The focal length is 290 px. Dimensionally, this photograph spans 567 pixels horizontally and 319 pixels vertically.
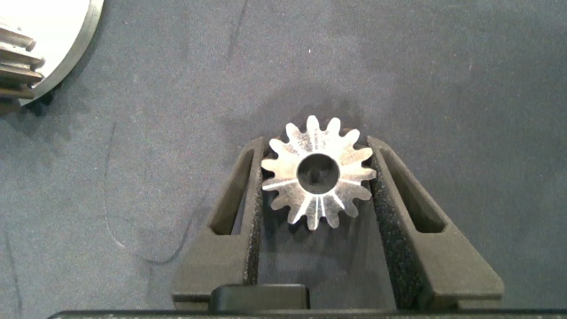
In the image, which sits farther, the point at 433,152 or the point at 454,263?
the point at 433,152

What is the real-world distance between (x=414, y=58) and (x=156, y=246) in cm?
14.4

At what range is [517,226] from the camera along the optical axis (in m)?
0.126

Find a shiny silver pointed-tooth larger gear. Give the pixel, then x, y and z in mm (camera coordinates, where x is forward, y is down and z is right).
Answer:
(316, 174), at (119, 6, 12)

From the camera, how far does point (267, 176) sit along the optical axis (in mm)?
115

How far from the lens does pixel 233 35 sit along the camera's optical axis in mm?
124

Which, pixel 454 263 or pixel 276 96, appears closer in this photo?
pixel 454 263

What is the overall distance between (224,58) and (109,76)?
0.174 feet

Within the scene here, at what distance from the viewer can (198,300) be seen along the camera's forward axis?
63mm

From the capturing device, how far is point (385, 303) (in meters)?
0.133

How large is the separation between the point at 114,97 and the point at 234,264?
10.4 centimetres

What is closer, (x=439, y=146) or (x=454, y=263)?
(x=454, y=263)

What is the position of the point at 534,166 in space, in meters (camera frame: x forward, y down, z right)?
(0.123, 0.003, 0.107)

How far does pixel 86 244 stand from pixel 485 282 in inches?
6.30

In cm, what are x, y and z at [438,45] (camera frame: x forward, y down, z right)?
(12.0, -4.8, 6.3)

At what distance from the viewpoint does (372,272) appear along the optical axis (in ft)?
0.432

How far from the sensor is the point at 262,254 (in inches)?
5.25

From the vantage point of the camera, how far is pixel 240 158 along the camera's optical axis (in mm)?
106
